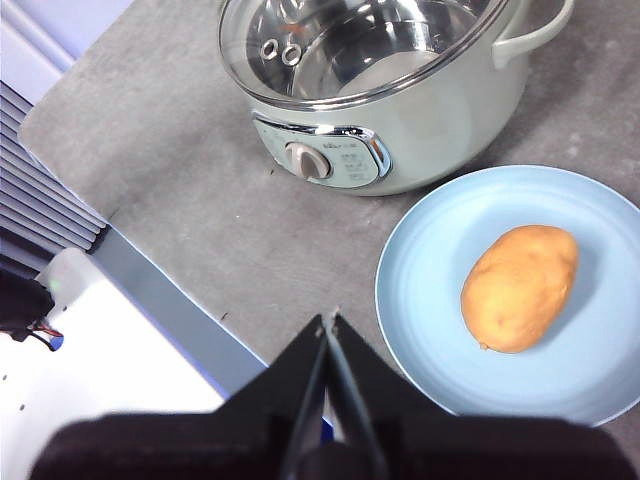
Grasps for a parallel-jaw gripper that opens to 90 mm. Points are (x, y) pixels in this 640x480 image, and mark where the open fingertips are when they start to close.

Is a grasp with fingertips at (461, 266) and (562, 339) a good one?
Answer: Yes

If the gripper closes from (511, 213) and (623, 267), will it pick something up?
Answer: No

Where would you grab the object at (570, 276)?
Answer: [[467, 257], [574, 325]]

